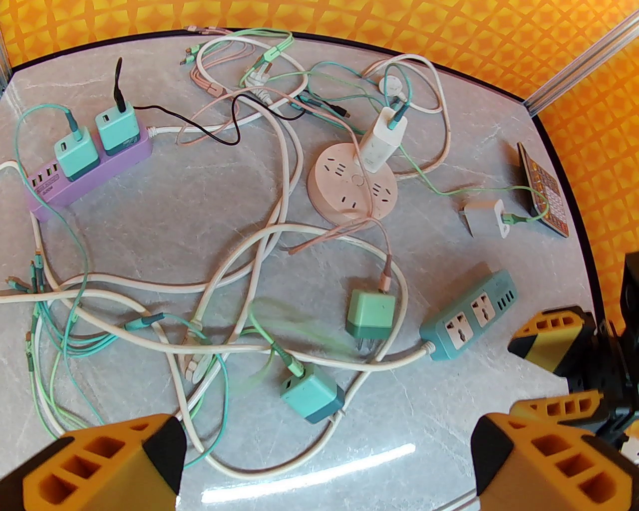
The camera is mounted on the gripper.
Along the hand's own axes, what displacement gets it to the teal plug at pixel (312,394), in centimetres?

0.5cm right, 14.5cm down and 13.8cm forward

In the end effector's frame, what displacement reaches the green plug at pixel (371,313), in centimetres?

6.2cm right, 10.0cm down and 19.7cm forward

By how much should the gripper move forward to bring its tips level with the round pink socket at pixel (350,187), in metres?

0.291m

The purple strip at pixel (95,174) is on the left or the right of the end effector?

left

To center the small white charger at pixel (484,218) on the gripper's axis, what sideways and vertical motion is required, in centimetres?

23.6cm right and 4.3cm down

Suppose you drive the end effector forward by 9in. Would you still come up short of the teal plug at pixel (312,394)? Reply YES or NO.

NO

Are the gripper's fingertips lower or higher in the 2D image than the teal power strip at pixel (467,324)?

lower

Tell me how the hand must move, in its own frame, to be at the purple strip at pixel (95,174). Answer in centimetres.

21.8cm left, 4.2cm up and 23.8cm forward

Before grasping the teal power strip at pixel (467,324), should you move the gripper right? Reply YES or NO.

YES

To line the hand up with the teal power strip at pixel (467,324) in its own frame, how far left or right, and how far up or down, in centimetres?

18.4cm right and 13.8cm down

